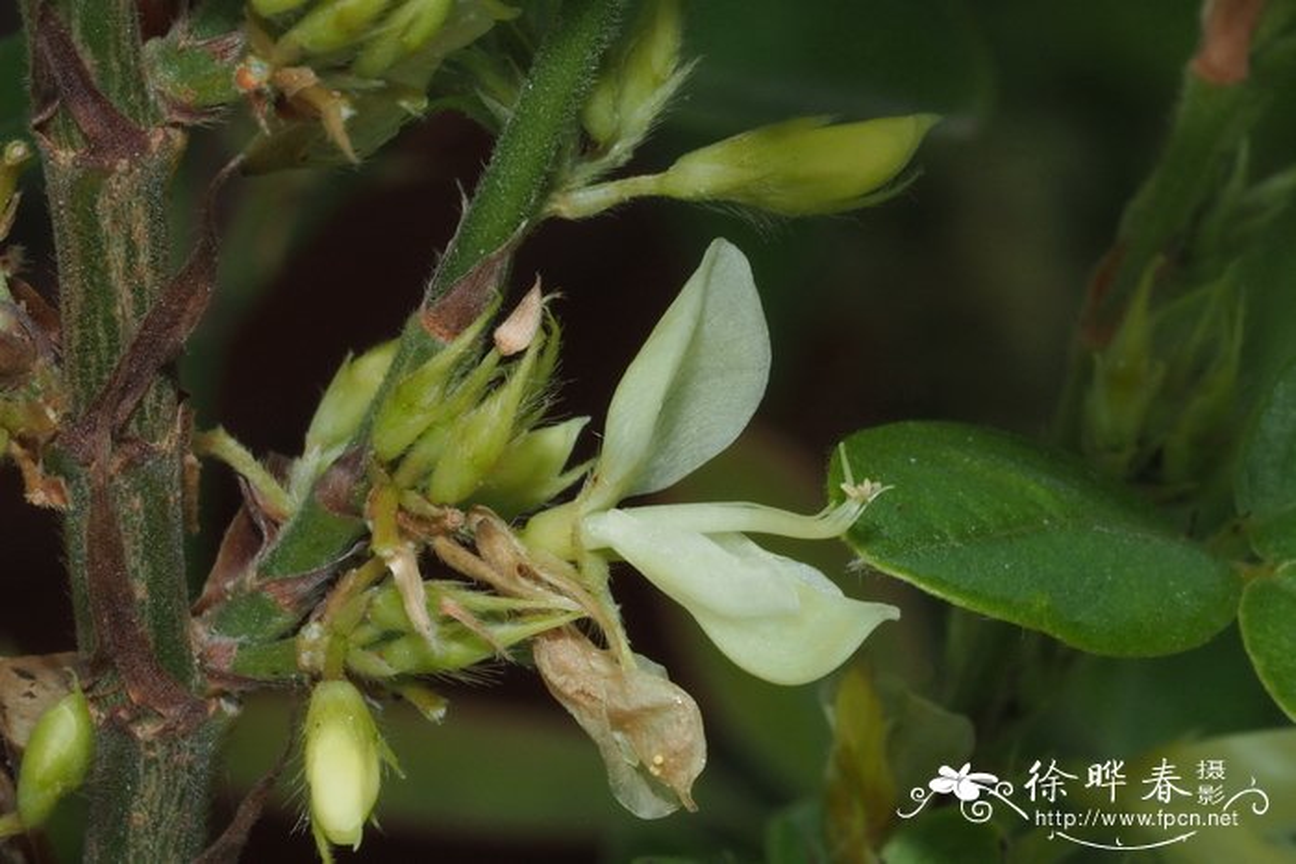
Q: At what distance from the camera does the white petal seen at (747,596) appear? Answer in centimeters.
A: 8.4 centimeters
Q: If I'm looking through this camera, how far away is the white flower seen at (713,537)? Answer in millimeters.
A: 89 millimeters
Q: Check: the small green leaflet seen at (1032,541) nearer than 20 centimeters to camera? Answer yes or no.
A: yes
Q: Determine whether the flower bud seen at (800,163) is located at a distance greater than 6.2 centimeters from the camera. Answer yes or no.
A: yes
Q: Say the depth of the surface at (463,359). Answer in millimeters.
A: 84 millimeters
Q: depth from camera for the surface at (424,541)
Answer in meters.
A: 0.085 meters
